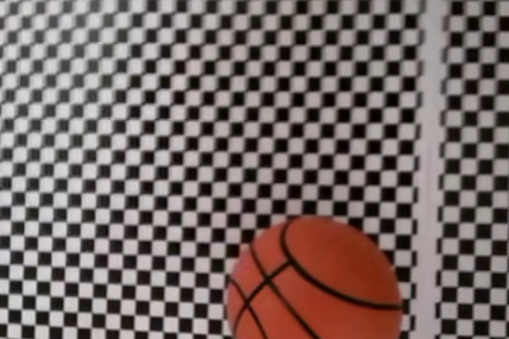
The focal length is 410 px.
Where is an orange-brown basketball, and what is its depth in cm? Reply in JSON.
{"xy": [313, 289], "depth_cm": 12.0}
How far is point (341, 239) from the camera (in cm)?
13.0
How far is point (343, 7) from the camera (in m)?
0.17
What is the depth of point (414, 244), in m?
0.17
